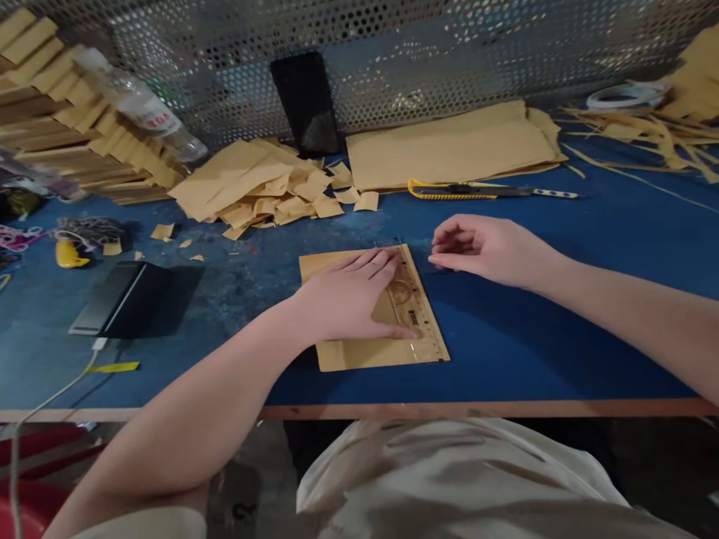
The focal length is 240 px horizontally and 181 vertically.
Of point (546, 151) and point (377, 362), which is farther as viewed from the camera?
point (546, 151)

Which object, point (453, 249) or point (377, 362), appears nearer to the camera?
point (377, 362)

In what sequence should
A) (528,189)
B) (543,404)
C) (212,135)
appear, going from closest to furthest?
(543,404) → (528,189) → (212,135)

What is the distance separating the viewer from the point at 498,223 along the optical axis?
9.49 inches

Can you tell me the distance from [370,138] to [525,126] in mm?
241

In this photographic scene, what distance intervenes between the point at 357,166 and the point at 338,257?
234 mm

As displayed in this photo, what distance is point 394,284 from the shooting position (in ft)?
0.979

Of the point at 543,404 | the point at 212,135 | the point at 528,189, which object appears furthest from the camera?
the point at 212,135

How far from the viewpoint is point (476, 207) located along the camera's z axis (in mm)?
346

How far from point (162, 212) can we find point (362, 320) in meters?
0.482

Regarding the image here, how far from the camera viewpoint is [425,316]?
0.272 metres

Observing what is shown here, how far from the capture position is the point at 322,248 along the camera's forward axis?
1.114 ft

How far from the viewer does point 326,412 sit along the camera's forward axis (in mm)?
239

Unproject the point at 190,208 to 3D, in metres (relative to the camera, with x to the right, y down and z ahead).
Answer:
(-0.277, -0.131, 0.371)

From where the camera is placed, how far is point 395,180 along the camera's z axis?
1.244 feet

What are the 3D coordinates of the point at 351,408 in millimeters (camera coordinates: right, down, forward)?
(-8, 188, 239)

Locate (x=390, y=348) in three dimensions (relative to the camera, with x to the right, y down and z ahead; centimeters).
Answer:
(3.3, 11.2, 25.7)

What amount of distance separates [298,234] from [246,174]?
174 mm

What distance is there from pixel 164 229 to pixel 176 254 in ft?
0.260

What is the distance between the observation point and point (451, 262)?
0.841ft

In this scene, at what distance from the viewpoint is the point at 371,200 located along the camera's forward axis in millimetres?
365

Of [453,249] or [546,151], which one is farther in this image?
[546,151]

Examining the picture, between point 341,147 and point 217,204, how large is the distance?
0.267 meters
